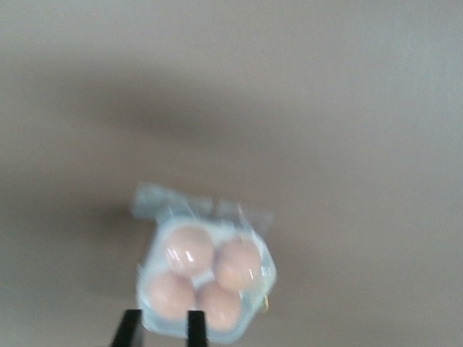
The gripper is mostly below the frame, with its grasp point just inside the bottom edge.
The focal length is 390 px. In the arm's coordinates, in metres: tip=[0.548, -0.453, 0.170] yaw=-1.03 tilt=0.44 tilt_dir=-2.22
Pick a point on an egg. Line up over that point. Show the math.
Egg: pixel (188, 247)
Where the gripper would land: (136, 160)
Offset right in the image ≈ 0.035 m
Offset up in the image ≈ -0.062 m
Image right, in the arm's axes = (cos(yaw), sin(yaw)) = (cos(-1.03), sin(-1.03)) = (0.515, -0.857)
Image up, in the arm's axes = (-sin(yaw), cos(yaw)) = (0.857, 0.515)
Move = offset right × image right + offset up × image up = 0.035 × (0.515, -0.857) + (-0.062) × (0.857, 0.515) = (-0.035, -0.062) m
Goal = tip + move = (0.548, -0.453) + (-0.035, -0.062) = (0.513, -0.515) m
Distance to move = √((-0.035)² + (-0.062)²) = 0.071 m
Lined up before moving (within 0.02 m)? 0.071 ≥ 0.02, so no
